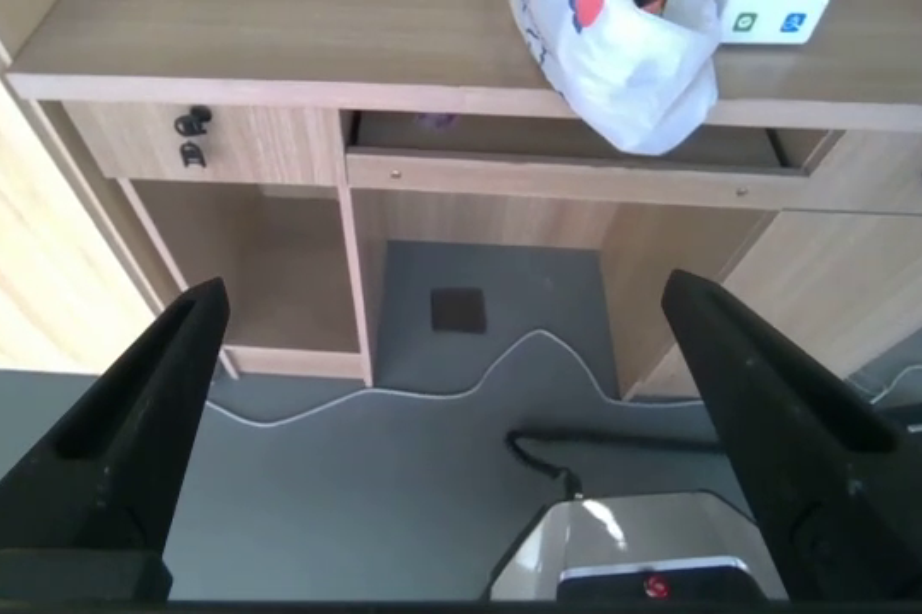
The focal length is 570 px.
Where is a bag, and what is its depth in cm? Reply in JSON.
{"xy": [630, 69], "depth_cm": 41.7}
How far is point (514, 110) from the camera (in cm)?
52.7
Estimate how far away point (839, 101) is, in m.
0.50
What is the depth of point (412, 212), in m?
1.23
